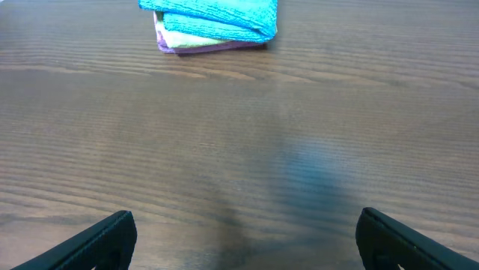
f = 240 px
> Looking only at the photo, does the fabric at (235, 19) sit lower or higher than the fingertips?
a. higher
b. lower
a
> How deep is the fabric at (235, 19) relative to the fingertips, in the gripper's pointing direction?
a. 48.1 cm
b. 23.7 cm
b
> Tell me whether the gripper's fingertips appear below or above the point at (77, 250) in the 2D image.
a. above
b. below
a
